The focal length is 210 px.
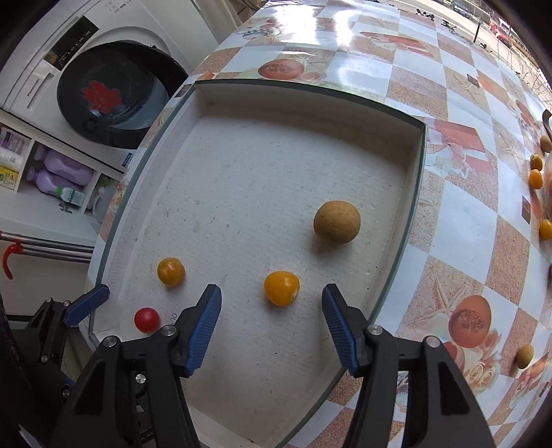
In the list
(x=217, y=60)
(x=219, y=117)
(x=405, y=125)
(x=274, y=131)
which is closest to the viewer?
(x=405, y=125)

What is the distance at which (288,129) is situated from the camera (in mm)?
159

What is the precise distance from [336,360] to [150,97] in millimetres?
984

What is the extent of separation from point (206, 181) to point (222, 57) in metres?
0.21

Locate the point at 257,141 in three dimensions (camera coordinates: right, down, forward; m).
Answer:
(-0.011, -0.078, 0.164)

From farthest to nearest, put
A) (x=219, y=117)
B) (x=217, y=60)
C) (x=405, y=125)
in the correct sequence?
1. (x=217, y=60)
2. (x=219, y=117)
3. (x=405, y=125)

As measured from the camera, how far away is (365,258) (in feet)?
0.42

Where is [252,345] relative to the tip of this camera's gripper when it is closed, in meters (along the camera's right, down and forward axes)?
(-0.014, 0.041, 0.006)

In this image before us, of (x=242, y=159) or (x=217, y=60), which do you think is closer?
(x=242, y=159)

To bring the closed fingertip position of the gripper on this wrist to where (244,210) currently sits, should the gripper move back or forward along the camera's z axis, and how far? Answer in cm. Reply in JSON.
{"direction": "forward", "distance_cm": 2.6}

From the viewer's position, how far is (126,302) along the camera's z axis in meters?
0.18

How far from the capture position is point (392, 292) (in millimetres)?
122

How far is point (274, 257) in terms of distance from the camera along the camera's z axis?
0.14 metres

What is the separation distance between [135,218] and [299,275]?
0.529 feet

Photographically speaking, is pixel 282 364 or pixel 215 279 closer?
pixel 282 364

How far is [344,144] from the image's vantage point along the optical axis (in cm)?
14.4

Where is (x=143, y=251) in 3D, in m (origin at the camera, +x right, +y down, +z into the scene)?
(-0.124, 0.015, 0.179)

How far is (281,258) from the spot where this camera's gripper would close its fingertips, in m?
0.03

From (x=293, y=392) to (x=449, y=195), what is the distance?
188 mm

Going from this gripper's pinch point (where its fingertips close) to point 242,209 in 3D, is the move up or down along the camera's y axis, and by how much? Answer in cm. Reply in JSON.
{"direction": "up", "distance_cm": 5.6}

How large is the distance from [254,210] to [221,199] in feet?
0.10

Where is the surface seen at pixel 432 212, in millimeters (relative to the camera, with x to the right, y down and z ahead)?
(118, -17, 121)

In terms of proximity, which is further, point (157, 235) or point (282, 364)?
point (157, 235)

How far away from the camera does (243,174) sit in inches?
6.37

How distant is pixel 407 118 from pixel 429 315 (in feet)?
0.45

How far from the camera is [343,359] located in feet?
0.24

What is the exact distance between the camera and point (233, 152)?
169 millimetres
